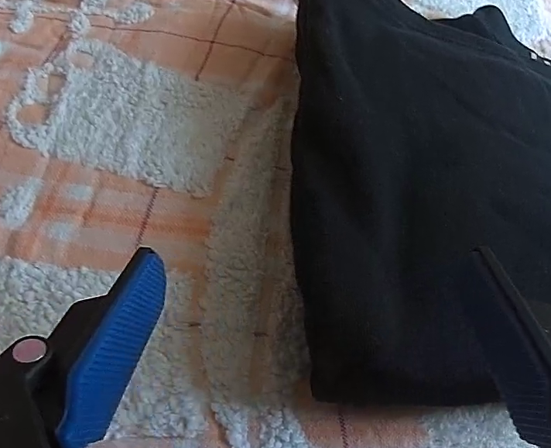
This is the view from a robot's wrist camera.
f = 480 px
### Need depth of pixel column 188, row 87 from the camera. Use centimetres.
21.9 centimetres

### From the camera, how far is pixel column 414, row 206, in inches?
7.1 inches

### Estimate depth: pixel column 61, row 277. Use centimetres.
15.9 centimetres

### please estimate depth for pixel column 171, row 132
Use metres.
0.203 metres

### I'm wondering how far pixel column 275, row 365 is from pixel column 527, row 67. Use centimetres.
23.7 centimetres

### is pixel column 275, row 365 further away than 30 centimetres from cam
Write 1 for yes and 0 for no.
0

